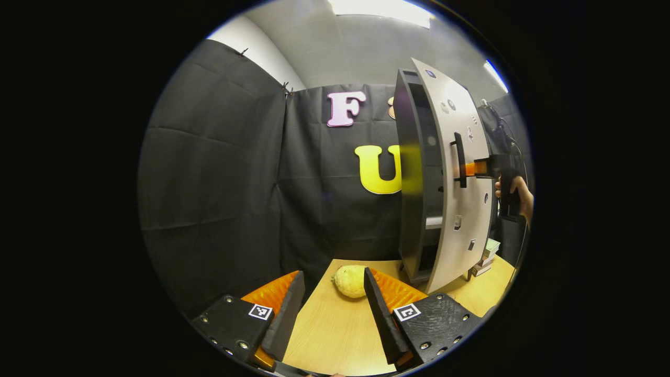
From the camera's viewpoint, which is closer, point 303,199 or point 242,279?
point 242,279

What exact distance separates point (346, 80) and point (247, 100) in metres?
2.259

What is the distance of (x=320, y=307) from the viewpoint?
47.1 cm

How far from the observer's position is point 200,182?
21.55 inches

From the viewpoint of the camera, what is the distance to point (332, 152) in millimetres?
976

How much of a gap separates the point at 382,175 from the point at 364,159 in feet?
0.469

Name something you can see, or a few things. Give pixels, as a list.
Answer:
- black handle (460, 159)

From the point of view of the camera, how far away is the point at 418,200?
0.510 meters

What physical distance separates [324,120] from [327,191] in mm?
541

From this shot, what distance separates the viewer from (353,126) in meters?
0.977

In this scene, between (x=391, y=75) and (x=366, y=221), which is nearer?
(x=366, y=221)

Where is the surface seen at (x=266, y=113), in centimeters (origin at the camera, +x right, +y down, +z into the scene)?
(-46.2, -60.3, 95.8)

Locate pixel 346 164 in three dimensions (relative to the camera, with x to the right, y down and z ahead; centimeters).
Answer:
(7.4, -17.7, 94.9)

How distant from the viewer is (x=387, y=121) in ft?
3.095

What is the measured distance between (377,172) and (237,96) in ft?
3.188

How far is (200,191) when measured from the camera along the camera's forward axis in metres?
0.546

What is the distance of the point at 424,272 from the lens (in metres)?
0.480

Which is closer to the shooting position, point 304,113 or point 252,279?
point 252,279
